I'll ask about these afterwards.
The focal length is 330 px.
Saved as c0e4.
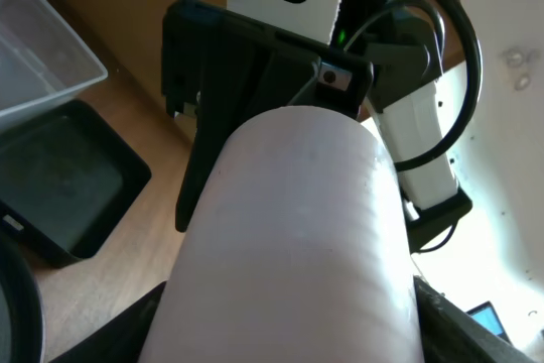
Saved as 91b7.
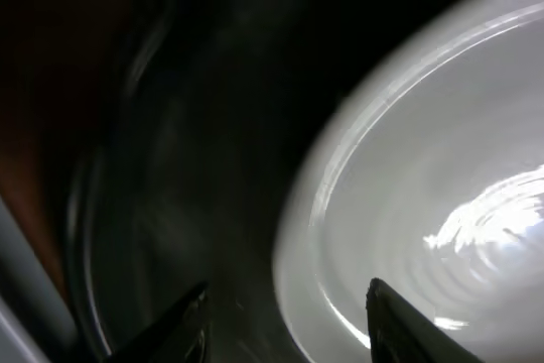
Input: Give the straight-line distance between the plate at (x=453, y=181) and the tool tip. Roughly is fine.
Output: 70 millimetres.
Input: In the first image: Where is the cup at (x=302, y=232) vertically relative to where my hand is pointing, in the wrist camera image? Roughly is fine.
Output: 29 millimetres up.
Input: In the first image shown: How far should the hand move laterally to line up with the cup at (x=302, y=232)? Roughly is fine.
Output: 3 millimetres right.
